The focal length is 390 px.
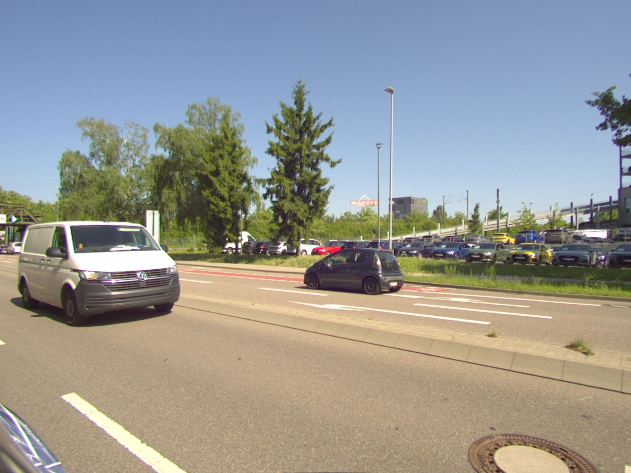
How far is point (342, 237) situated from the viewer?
7898cm

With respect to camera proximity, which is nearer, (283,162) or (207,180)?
(283,162)

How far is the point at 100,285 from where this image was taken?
8120 millimetres

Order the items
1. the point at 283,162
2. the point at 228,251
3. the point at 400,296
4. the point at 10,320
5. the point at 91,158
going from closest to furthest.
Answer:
the point at 10,320 < the point at 400,296 < the point at 283,162 < the point at 228,251 < the point at 91,158

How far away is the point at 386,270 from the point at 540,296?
5.43m

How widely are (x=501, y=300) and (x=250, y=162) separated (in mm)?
36808

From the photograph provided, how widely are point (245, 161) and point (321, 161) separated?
51.0ft

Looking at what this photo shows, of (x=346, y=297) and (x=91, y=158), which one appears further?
(x=91, y=158)

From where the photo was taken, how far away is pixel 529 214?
48.0 meters

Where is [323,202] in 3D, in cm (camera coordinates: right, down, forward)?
(58, -239, 2870)

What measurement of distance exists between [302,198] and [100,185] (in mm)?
36876

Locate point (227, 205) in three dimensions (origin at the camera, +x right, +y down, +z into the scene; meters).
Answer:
(-7.34, -2.54, 33.32)

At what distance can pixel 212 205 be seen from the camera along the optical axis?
34.5m

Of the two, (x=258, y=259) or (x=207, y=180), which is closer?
(x=258, y=259)

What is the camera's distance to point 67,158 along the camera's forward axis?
5115 centimetres

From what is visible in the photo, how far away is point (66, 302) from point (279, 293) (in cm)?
593

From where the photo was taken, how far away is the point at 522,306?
31.7ft

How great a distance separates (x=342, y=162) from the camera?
2965 centimetres

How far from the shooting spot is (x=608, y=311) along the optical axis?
8.92m

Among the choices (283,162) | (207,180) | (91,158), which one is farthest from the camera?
(91,158)

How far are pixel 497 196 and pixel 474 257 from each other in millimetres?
29152

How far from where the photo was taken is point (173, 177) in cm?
4030

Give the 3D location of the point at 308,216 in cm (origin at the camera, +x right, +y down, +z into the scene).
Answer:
(-45, -146, 2882)
